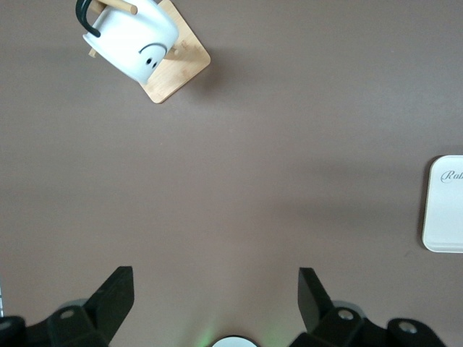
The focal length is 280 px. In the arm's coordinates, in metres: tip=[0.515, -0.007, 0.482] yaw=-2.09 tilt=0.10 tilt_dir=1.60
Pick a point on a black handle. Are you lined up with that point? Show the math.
Black handle: at (81, 14)
Spot straight below the gripper: (248, 173)
Error right in the picture ≈ -0.171 m
Error up in the picture ≈ 0.223 m
Picture right, in the arm's axes = (cos(yaw), sin(yaw)) = (cos(-2.09), sin(-2.09)) = (-0.496, -0.868)
Picture up, in the arm's axes = (-sin(yaw), cos(yaw)) = (0.868, -0.496)
Move = error right * picture right + error up * picture up = -0.171 * (-0.496, -0.868) + 0.223 * (0.868, -0.496) = (0.278, 0.038) m
New position = tip + move = (0.515, -0.007) + (0.278, 0.038) = (0.793, 0.031) m
Length of the move = sqrt(0.278^2 + 0.038^2) = 0.281 m
Lined up (within 0.02 m)? 0.281 >= 0.02, so no
